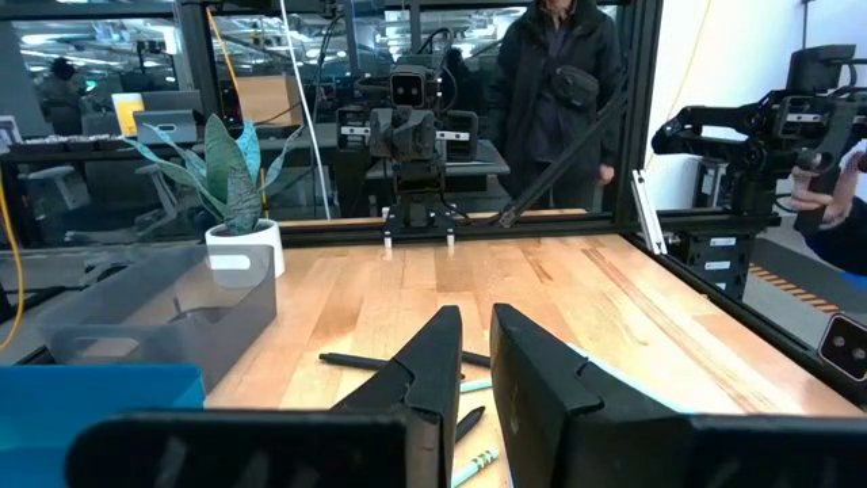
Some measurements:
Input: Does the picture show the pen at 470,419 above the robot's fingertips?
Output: No.
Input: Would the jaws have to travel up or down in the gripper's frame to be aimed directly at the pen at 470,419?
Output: In the gripper's frame, pointing straight at the pen at 470,419 requires the gripper to move down.
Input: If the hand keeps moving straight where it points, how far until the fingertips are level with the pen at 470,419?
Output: Along the tool axis, the pen at 470,419 sits beyond the tool tip by 17.8 centimetres.
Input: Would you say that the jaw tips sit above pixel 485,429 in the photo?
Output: Yes.
